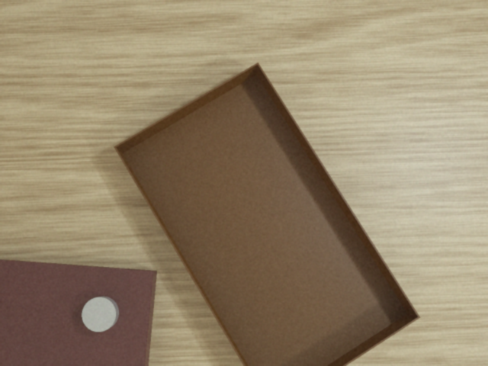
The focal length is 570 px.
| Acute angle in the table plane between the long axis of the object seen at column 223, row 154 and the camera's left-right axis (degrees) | 59° |
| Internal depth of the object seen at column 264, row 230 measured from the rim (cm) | 4 centimeters |
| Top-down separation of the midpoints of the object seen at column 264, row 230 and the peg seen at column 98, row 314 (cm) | 19 centimeters |
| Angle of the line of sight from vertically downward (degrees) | 8° |
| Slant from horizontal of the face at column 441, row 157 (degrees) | 0° |
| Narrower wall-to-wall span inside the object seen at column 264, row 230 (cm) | 17 centimeters |
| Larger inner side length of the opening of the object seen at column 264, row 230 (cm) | 31 centimeters |
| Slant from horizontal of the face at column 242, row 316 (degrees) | 0° |
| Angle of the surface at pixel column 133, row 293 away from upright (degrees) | 90° |
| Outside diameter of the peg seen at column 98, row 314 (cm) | 3 centimeters |
